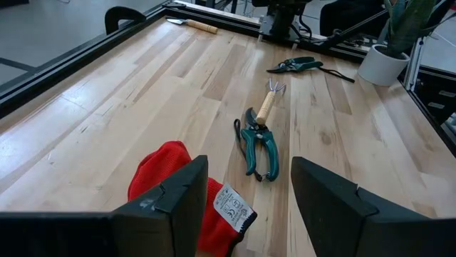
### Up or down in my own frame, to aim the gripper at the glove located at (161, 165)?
Down

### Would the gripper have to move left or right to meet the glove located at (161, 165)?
Left

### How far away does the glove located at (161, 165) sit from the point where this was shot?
About 24.0 cm

